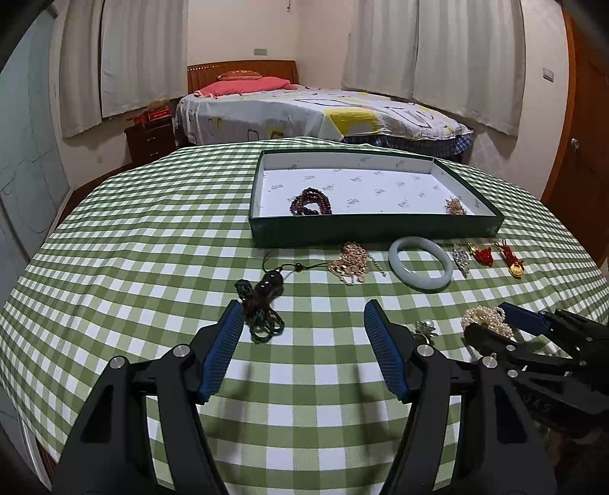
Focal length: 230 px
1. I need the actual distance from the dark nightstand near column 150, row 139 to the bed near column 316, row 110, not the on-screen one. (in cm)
179.6 centimeters.
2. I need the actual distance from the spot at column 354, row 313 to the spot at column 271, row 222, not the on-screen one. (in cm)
10.5 centimeters.
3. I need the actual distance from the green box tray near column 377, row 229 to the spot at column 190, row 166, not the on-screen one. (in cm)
38.2 centimeters.
